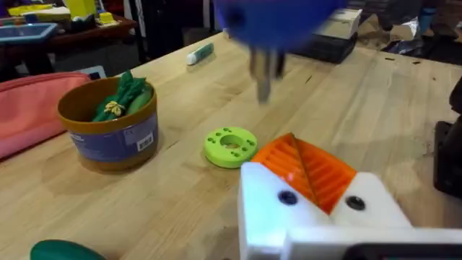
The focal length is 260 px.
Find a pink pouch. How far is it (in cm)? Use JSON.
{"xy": [31, 94], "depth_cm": 44.6}
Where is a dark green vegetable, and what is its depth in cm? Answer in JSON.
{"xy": [53, 249], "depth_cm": 27.0}
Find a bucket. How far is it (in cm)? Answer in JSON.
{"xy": [116, 143], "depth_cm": 35.9}
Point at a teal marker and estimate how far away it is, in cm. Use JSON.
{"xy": [199, 54], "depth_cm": 75.6}
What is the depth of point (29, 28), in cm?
125.3
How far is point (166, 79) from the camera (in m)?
0.664
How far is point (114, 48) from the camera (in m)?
3.382
